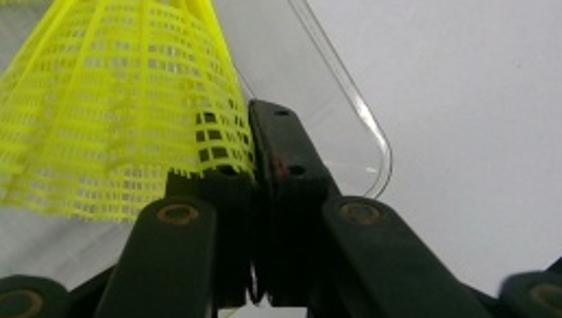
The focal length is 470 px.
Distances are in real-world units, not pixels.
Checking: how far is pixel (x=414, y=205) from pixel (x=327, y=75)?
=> Straight line: 2.9 inches.
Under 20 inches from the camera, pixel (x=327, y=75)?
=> yep
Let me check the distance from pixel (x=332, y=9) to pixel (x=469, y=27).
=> Close to 2.6 inches.
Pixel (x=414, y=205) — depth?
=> It's about 8.8 inches away.
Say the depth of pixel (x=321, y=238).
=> Roughly 3.2 inches from the viewpoint.
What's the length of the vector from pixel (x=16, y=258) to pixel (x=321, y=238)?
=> ~5.3 inches
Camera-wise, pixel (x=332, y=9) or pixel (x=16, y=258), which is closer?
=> It looks like pixel (x=16, y=258) is nearer.
